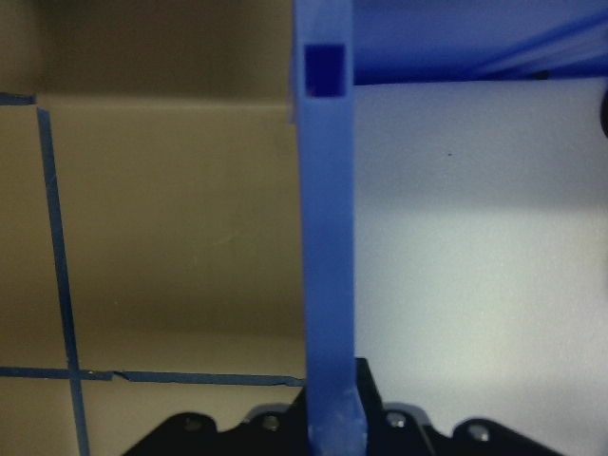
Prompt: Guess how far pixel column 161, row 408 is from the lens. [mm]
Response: Roughly 397mm

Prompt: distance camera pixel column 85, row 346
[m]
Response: Roughly 0.389m

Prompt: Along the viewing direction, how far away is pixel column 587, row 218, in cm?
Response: Roughly 30.3cm

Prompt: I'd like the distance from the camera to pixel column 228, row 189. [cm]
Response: Roughly 35.5cm

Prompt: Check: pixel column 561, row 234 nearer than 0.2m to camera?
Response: No

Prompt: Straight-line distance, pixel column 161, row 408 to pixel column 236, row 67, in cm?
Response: Roughly 30.2cm

